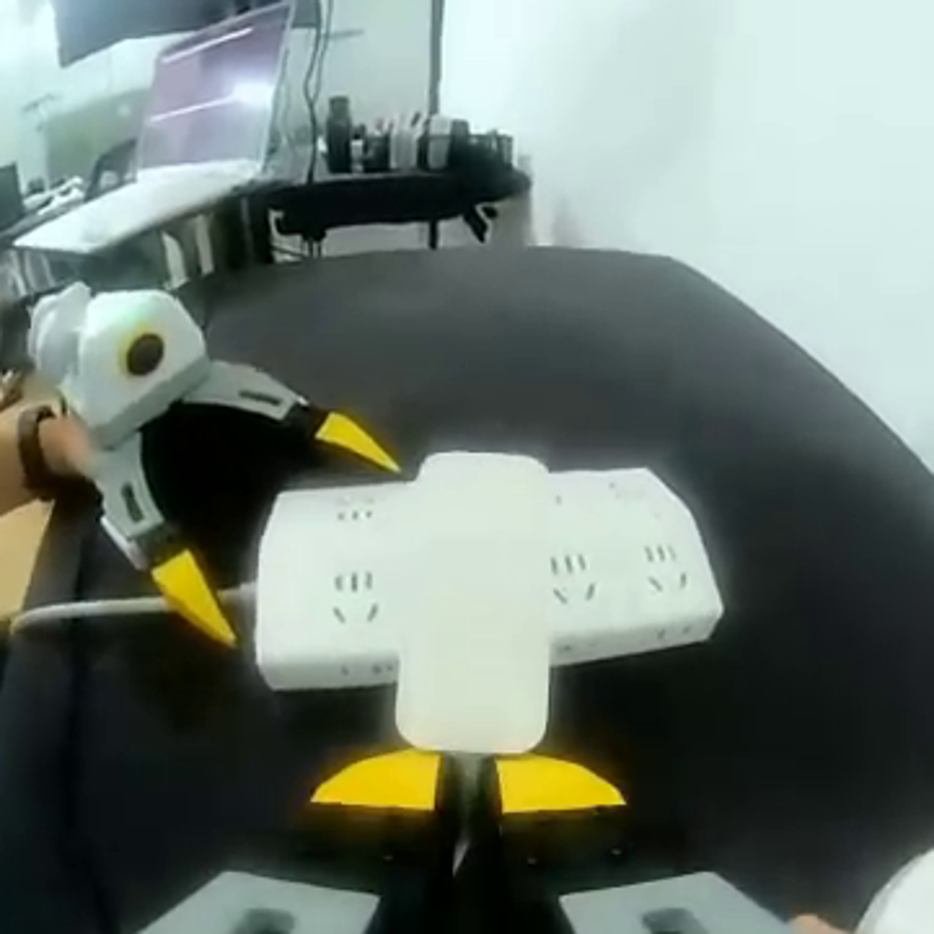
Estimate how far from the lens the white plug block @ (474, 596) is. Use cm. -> 11.5cm
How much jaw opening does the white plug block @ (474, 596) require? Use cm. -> 3.2cm
